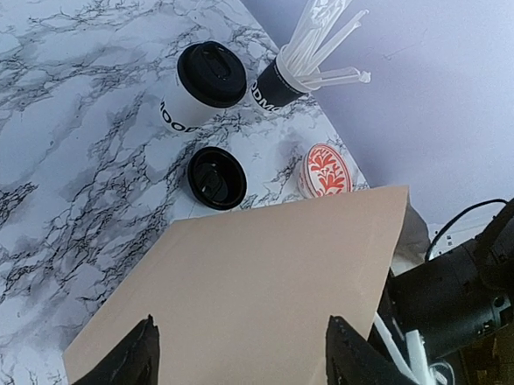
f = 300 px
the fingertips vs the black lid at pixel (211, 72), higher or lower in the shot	Lower
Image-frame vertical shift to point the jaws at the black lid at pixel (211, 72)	Up
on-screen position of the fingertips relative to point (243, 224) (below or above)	Below
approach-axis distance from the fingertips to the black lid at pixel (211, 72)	26.9 cm
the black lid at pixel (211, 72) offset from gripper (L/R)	Left 3.2 cm
